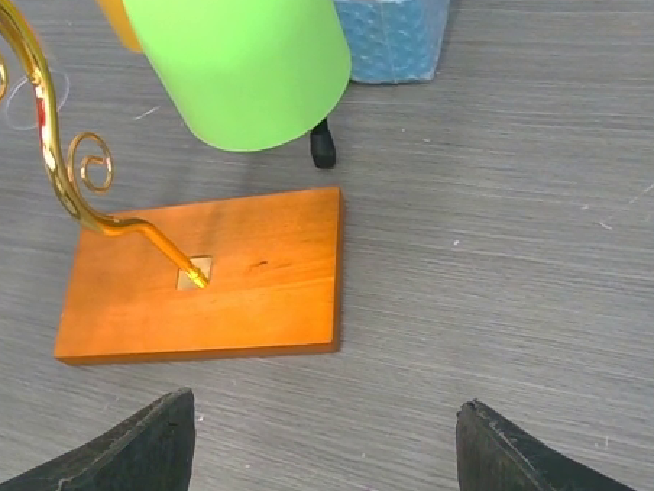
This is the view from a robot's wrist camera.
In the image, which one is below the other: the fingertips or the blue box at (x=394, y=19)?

the fingertips

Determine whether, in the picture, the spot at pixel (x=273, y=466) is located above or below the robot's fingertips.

below

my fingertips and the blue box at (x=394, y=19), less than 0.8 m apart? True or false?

true

